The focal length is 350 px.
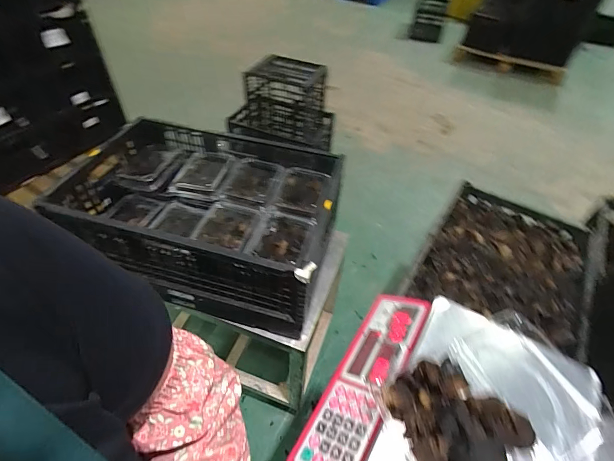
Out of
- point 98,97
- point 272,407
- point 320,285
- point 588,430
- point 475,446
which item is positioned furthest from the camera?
point 98,97

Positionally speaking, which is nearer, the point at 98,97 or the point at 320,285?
the point at 320,285

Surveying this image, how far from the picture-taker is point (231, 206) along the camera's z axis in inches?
33.00

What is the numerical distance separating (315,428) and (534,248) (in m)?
0.743

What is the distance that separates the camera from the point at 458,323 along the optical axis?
49.4 cm

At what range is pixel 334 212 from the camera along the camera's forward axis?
0.978m

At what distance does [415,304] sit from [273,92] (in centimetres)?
178.2

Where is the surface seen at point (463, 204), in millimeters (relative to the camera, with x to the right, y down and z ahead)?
(456, -76, 1011)

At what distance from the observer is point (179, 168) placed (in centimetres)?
93.0

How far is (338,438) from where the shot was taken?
43.9 centimetres

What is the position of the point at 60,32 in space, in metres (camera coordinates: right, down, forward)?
(-1.242, -0.996, 1.741)

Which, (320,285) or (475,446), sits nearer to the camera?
(475,446)

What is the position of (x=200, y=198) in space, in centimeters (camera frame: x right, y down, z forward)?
(-27.0, -8.2, 87.9)

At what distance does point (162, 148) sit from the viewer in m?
1.020

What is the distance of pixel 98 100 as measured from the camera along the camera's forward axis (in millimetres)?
1928

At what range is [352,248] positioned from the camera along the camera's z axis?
67.97 inches

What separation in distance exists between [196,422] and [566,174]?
7.877 feet

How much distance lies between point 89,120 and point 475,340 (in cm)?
215.3

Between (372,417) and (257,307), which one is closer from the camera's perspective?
(372,417)

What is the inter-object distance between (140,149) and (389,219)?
51.31 inches

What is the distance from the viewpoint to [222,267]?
71.1 cm

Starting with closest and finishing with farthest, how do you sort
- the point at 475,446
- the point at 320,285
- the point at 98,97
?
the point at 475,446
the point at 320,285
the point at 98,97

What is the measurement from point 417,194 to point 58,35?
6.768 ft
